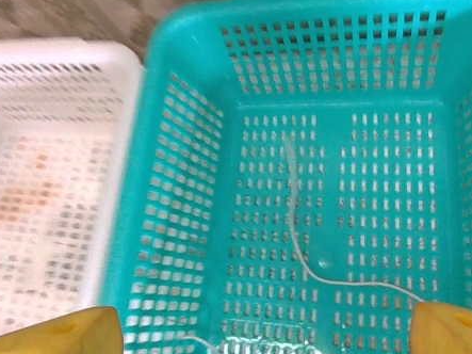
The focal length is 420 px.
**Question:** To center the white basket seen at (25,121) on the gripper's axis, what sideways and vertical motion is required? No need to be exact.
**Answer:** left 25 centimetres; down 7 centimetres

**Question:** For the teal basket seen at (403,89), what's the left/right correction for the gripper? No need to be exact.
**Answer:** right 12 centimetres

